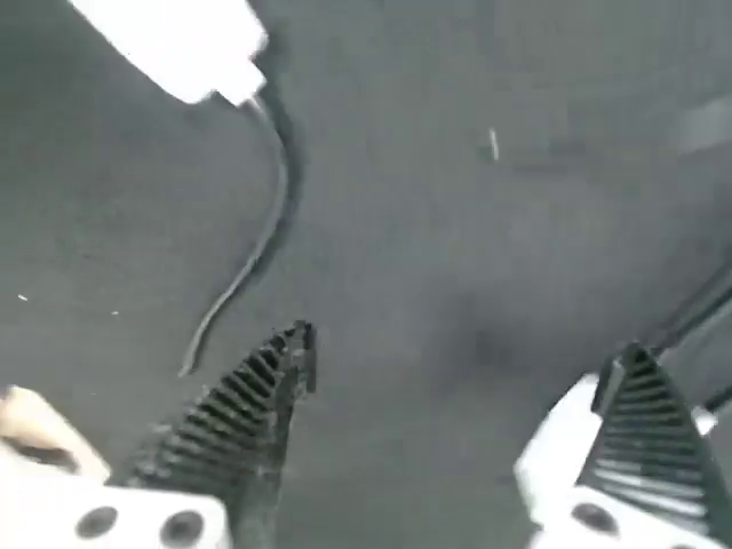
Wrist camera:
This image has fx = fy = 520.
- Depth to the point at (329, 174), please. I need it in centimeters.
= 16.3
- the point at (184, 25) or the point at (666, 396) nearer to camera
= point at (666, 396)
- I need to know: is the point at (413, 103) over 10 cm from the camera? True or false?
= True
